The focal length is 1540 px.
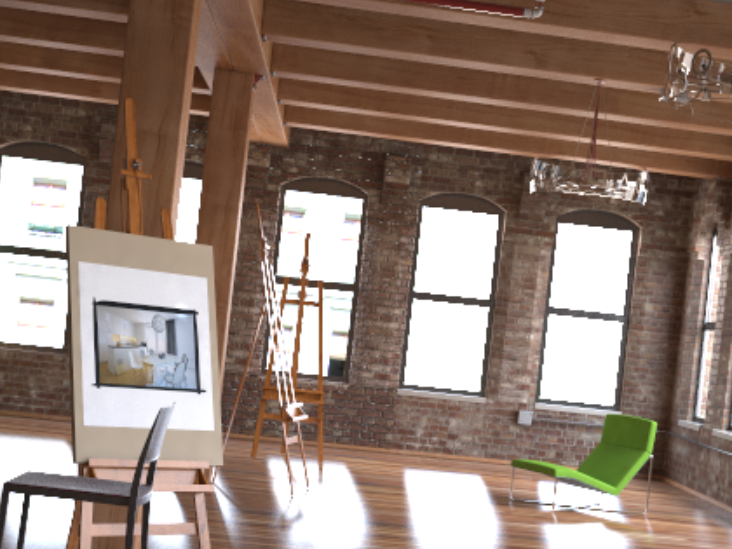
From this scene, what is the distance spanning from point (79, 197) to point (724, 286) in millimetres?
6800

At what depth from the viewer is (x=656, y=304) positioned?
16.6m

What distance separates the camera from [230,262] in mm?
11685

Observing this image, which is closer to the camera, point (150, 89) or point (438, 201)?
point (150, 89)

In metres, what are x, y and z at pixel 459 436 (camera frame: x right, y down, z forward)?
(1.00, 1.74, 16.50)

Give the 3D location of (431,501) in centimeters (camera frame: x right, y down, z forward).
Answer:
(51, 177, 1202)

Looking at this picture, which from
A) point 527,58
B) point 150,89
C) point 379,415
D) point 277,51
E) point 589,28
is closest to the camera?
point 150,89

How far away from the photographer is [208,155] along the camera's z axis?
38.4 feet

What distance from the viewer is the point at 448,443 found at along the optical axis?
54.1 feet

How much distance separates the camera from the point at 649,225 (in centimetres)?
1658

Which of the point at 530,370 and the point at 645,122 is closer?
the point at 645,122

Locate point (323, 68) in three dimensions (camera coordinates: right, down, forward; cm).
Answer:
(-31, -153, 1174)

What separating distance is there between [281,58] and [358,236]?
17.0 feet

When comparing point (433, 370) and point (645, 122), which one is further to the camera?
point (433, 370)

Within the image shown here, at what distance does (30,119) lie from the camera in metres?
16.5

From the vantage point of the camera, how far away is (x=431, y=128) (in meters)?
14.7

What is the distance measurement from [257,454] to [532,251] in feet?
12.8

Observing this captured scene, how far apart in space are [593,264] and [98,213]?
10.9 meters

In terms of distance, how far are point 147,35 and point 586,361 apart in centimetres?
1021

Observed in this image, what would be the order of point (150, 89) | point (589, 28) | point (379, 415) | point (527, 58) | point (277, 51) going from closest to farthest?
point (150, 89), point (589, 28), point (527, 58), point (277, 51), point (379, 415)

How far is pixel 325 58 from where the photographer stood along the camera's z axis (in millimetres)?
11745

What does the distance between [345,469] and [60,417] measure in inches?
152

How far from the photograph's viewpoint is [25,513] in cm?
500
